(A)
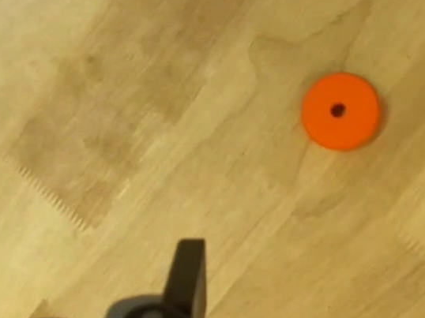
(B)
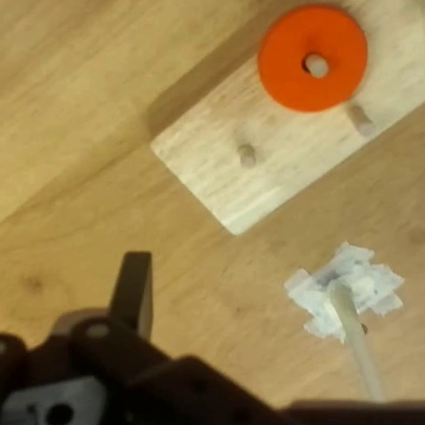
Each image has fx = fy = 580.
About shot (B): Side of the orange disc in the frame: right.
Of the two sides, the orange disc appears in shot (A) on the right.
